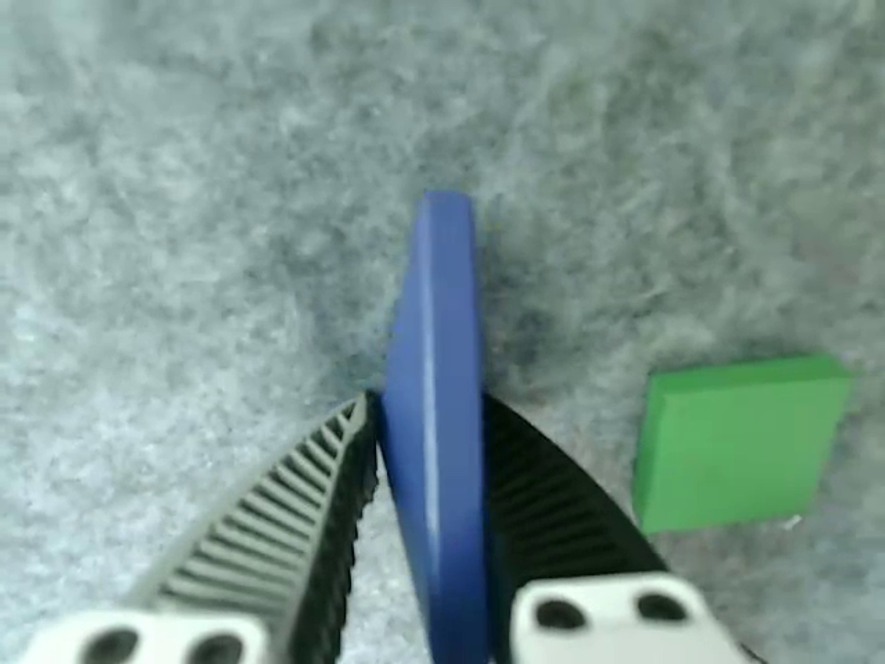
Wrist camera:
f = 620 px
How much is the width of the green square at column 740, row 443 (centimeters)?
I'd put it at 3.6 cm.
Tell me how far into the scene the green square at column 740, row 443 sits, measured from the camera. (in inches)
Approximately 4.7 in.
